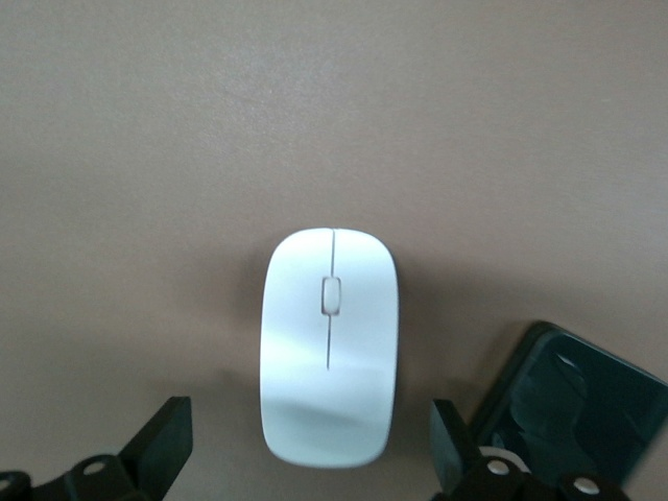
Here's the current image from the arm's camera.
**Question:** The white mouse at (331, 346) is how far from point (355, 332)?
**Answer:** As the crow flies, point (355, 332) to the white mouse at (331, 346) is 1.2 cm.

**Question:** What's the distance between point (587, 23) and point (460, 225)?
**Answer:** Taking depth into account, point (587, 23) and point (460, 225) are 10.1 cm apart.

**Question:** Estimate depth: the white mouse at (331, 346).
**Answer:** Along the camera's viewing axis, the white mouse at (331, 346) is 17.4 cm out.

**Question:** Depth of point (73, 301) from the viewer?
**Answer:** The distance from the camera to point (73, 301) is 19.2 cm.

